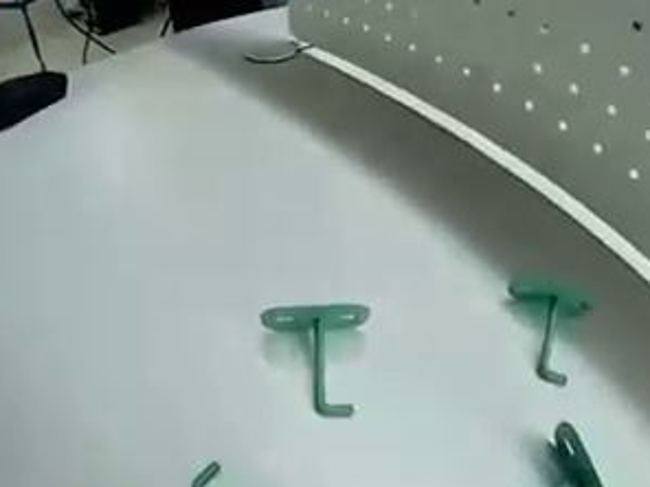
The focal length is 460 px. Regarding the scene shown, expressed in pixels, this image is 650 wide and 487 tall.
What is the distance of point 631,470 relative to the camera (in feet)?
0.493

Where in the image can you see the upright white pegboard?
(620, 38)

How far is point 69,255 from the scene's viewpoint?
0.753ft

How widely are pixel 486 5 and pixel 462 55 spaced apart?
4.3 cm

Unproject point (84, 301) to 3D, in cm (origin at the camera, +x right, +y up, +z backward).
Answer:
(-11.8, -2.7, -20.6)

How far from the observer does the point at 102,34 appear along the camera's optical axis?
301.9 centimetres

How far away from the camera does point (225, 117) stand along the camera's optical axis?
337 mm

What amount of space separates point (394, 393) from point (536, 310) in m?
0.088

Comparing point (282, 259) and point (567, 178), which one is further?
point (567, 178)

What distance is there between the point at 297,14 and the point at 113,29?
3440mm

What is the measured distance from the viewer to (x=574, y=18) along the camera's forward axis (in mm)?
207

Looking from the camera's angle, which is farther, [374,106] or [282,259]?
[374,106]

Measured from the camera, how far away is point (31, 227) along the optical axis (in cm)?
24.8

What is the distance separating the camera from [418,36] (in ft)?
1.016

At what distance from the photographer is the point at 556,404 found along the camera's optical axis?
17.4 centimetres

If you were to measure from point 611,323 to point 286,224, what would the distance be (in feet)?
0.598

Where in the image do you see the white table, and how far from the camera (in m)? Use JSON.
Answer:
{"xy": [71, 259], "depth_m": 0.227}

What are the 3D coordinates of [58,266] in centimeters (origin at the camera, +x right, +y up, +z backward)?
(-14.4, -1.0, -22.3)

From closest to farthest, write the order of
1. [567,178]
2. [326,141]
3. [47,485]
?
[47,485]
[567,178]
[326,141]
